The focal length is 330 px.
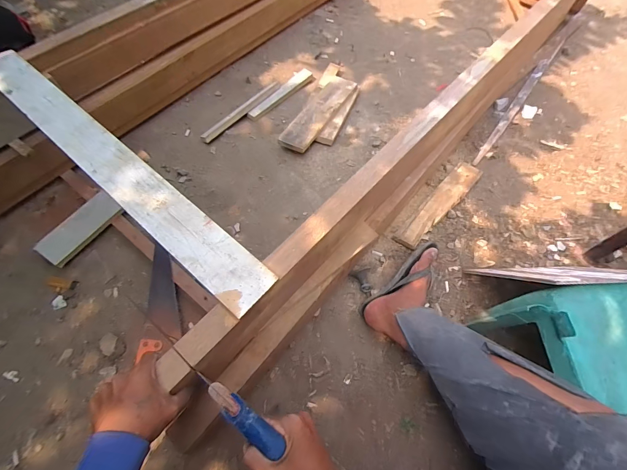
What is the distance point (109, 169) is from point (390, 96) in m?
0.925

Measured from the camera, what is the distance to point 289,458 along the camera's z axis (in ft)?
1.209

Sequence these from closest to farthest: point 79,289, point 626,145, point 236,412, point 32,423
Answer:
point 236,412, point 32,423, point 79,289, point 626,145

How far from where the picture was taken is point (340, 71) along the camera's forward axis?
1184mm

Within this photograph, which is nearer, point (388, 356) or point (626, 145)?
point (388, 356)

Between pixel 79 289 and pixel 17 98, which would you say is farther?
pixel 79 289

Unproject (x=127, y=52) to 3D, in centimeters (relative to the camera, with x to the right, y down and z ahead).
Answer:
(-49.9, -48.7, 88.8)

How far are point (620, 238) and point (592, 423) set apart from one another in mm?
554

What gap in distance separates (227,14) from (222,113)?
316 mm

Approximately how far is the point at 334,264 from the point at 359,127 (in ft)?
1.932

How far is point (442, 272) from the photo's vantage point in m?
0.860

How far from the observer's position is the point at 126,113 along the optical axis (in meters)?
0.913

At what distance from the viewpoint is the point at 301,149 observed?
990 millimetres

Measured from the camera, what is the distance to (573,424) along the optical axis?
44.4 cm

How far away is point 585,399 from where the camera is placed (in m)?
0.489

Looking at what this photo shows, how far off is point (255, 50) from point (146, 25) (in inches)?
17.00

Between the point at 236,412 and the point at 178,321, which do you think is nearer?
the point at 236,412

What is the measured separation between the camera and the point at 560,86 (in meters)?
1.197

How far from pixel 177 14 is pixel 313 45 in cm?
48.7

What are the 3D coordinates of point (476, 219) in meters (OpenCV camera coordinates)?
(0.454, -0.041, 0.934)

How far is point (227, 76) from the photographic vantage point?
3.756ft

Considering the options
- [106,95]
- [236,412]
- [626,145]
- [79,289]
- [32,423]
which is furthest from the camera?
[626,145]

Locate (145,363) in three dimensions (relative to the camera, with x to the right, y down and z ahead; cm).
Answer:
(-23.2, 17.8, 43.5)
